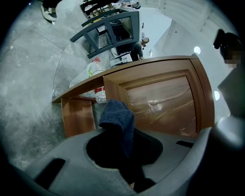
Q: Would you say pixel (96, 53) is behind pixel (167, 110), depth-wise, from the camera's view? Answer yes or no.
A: yes
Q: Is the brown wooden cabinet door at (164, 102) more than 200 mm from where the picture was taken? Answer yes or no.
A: no
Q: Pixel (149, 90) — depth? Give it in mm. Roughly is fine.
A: 126
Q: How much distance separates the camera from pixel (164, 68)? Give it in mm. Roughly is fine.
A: 117
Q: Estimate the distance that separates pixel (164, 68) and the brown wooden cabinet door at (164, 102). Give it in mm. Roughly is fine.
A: 85
